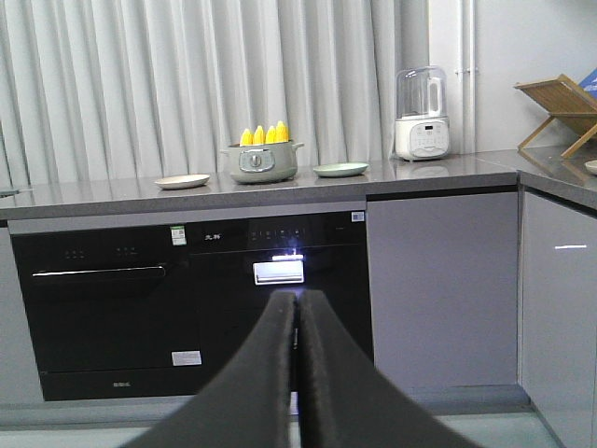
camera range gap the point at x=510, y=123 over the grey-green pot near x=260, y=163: 0.45 m.
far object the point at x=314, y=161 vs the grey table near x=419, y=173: The point at x=314, y=161.
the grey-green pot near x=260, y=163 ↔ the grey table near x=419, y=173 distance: 0.53 m.
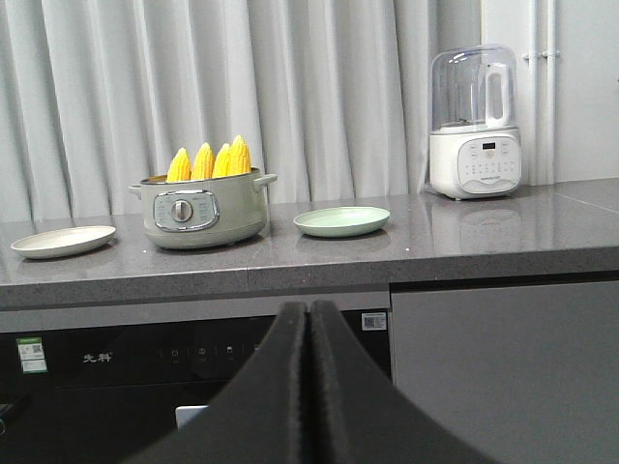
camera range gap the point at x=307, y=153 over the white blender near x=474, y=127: 0.21 m.
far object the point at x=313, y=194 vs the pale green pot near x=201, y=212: The point at x=313, y=194.
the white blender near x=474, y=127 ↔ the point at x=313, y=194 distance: 0.48 m.
